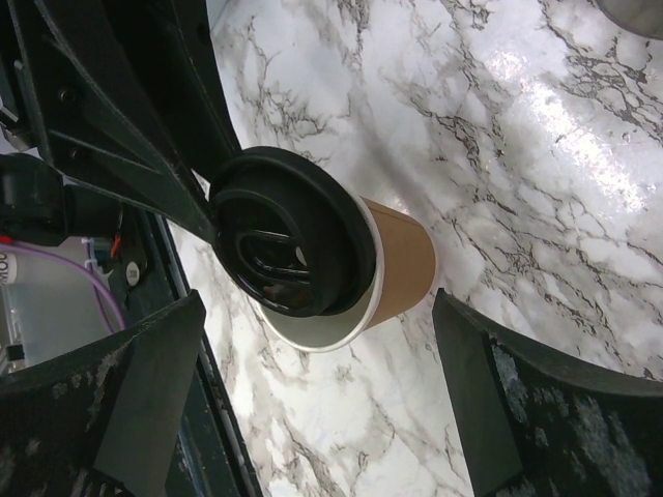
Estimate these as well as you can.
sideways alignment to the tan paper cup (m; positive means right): 0.04
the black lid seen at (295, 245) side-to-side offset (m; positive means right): -0.01
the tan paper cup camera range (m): 0.21
